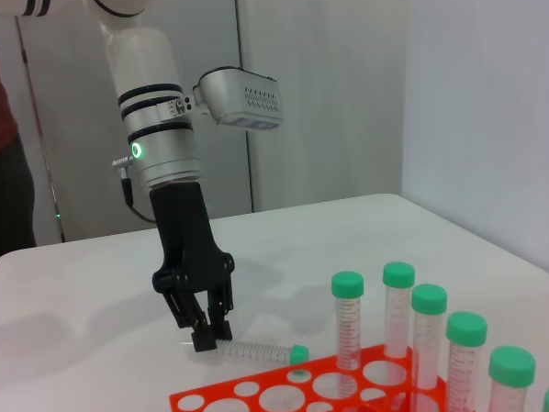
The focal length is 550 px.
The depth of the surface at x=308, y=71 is 1546 mm.
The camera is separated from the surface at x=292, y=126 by 1731 mm.
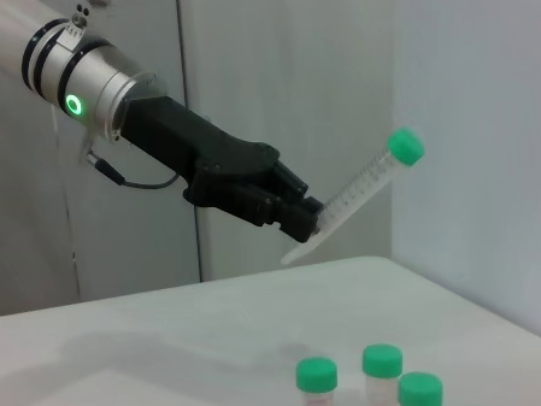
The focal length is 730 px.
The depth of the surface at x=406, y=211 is 905 mm.
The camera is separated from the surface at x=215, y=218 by 2097 mm.
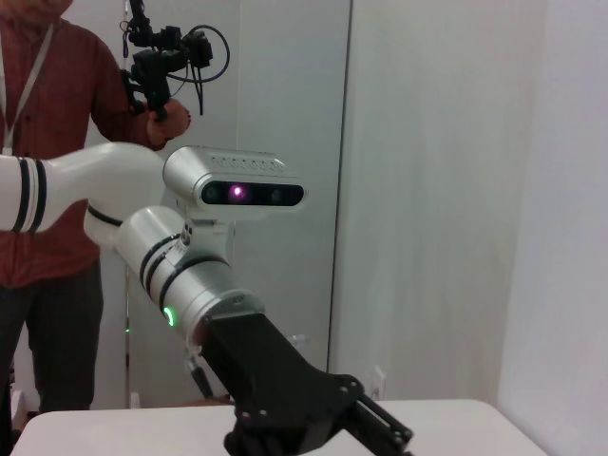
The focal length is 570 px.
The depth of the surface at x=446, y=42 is 1303 mm.
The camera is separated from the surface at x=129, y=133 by 1258 mm.
